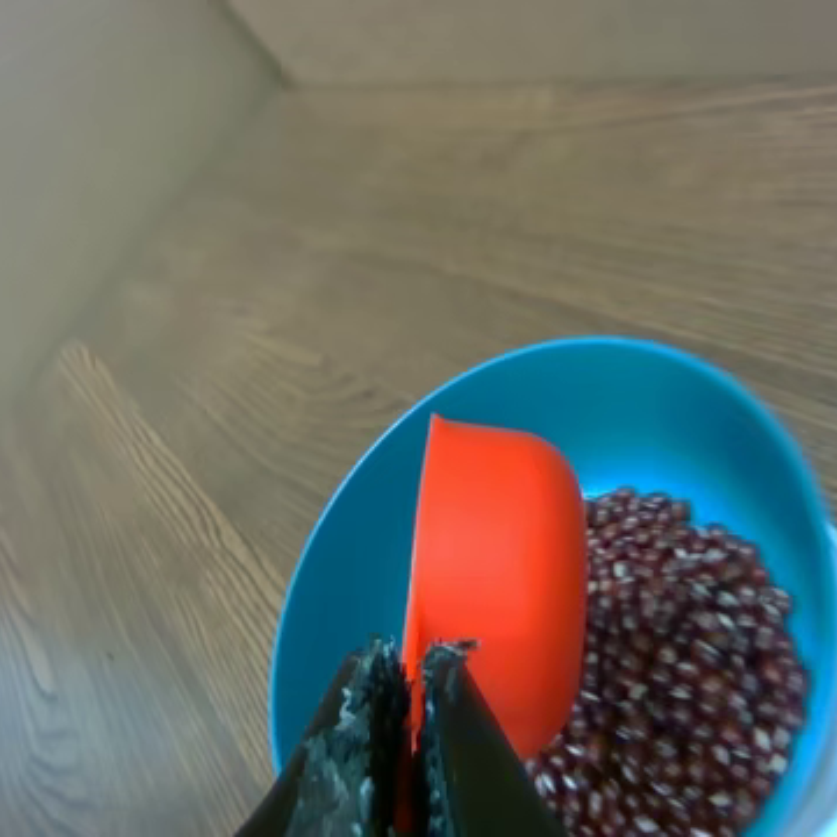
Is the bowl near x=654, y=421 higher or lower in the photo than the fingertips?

In the photo, the bowl near x=654, y=421 appears higher than the fingertips.

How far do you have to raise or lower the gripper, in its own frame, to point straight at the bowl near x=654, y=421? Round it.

Move the gripper 3 cm down.

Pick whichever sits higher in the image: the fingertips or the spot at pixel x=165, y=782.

In the image, the fingertips appear higher than the spot at pixel x=165, y=782.

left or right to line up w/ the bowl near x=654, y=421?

Right.

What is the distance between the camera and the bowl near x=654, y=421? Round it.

Estimated at 24 cm.

